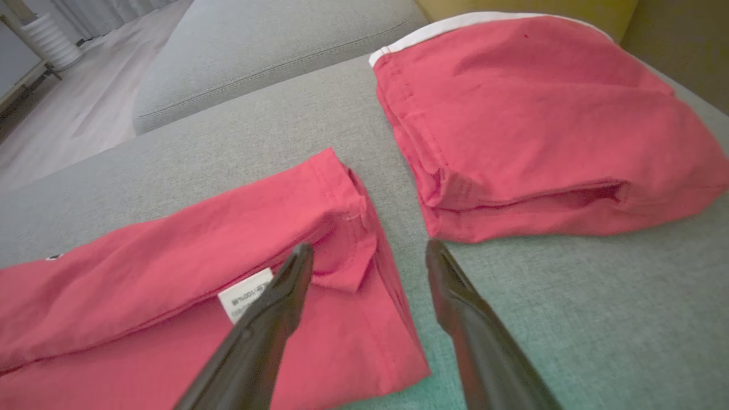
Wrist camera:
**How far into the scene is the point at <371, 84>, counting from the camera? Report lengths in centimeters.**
25.8

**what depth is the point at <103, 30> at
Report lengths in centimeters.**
264.3

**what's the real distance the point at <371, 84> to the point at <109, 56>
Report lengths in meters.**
2.939

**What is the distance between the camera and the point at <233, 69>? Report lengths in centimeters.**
43.9

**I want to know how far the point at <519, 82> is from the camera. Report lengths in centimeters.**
15.4

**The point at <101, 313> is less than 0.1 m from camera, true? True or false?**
false

